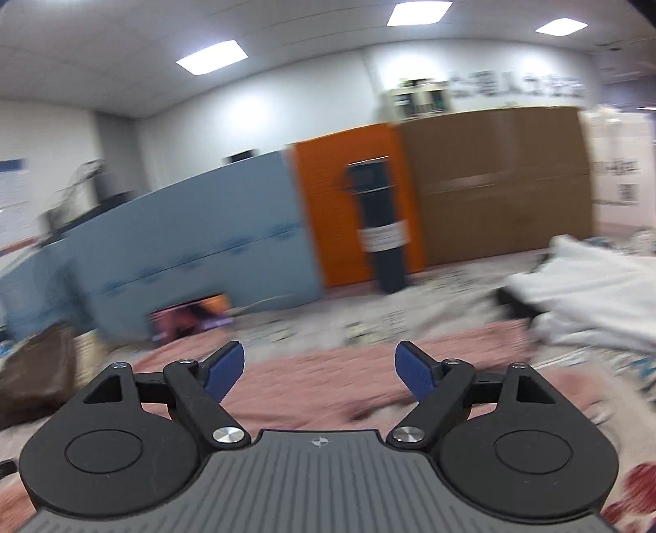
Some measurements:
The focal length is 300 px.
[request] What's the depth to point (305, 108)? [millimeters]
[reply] 3682
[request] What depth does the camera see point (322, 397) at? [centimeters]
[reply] 27.4
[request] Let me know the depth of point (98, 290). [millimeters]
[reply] 497
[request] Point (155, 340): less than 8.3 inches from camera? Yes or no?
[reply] no
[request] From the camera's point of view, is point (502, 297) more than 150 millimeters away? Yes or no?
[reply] yes
